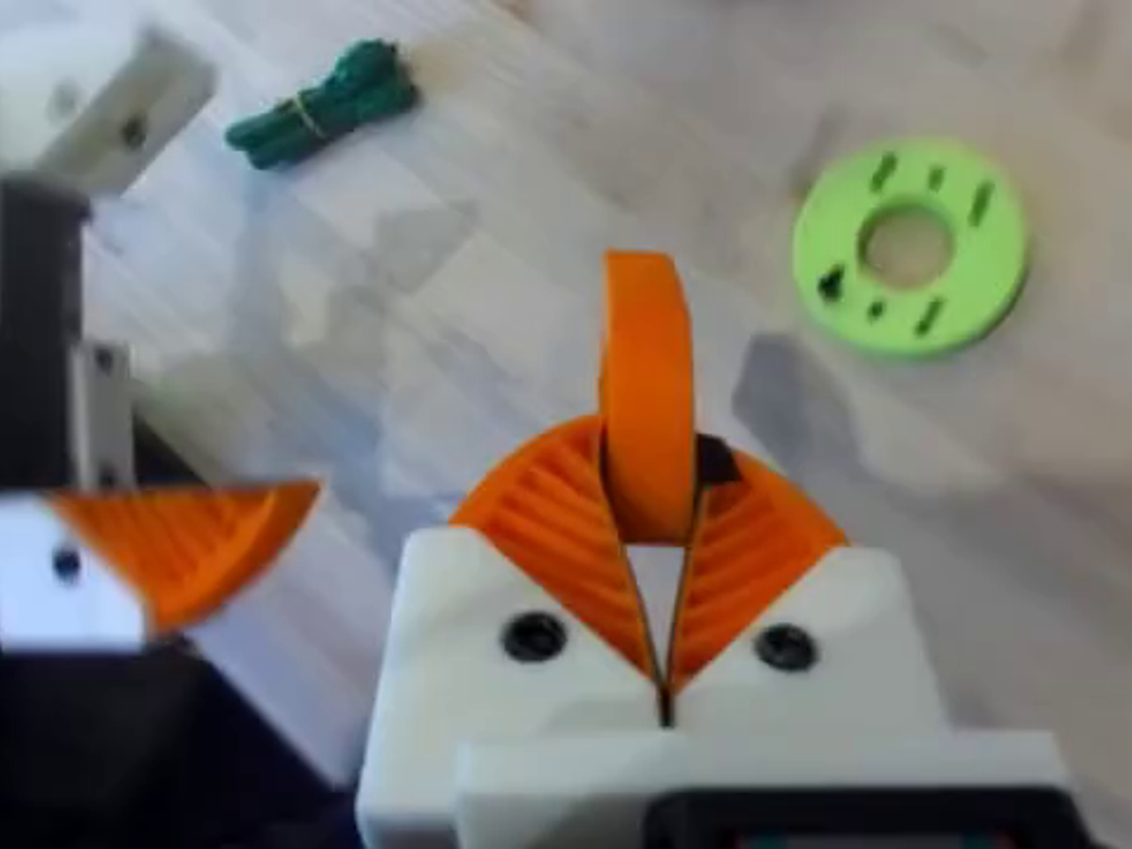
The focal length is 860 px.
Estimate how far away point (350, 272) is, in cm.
43.3
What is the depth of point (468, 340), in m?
0.411
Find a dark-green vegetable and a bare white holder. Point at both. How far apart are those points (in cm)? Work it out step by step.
Dark-green vegetable: at (319, 107), depth ≈ 42.2 cm
Bare white holder: at (95, 107), depth ≈ 25.8 cm
Gap in the image plane ≈ 5.8 cm
Depth gap = 42.2 − 25.8 = 16.4 cm
Total distance = √(gap in the image plane² + depth gap²) = √(5.8² + 16.4²) = 17.4 cm
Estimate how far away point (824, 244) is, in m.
0.345
